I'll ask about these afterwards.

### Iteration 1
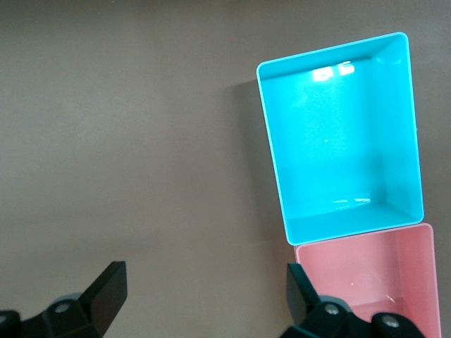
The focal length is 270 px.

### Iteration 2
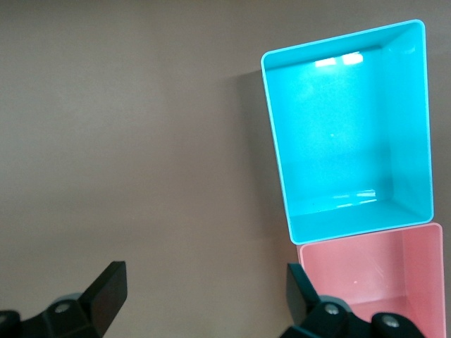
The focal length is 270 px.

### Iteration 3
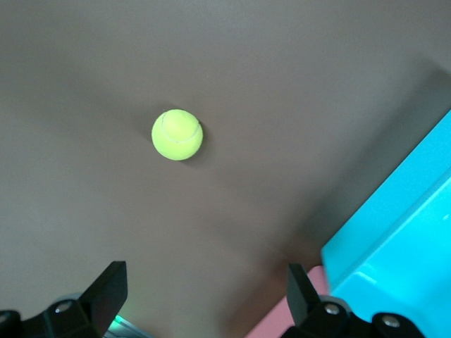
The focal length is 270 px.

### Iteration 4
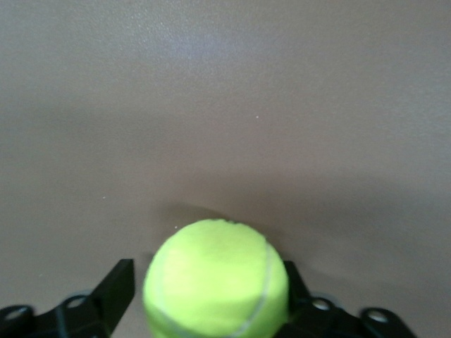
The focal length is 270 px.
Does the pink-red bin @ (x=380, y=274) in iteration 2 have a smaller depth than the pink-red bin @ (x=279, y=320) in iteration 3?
no

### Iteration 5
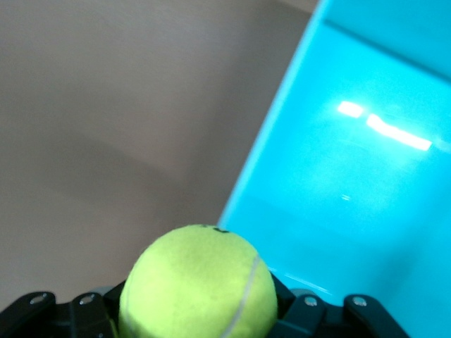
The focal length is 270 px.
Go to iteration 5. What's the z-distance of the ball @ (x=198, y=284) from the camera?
4 inches
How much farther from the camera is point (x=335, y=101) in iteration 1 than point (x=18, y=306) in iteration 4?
17 inches
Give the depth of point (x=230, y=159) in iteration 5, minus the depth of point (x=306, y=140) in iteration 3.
-4 inches
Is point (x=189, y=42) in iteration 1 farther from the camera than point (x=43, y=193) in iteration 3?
yes
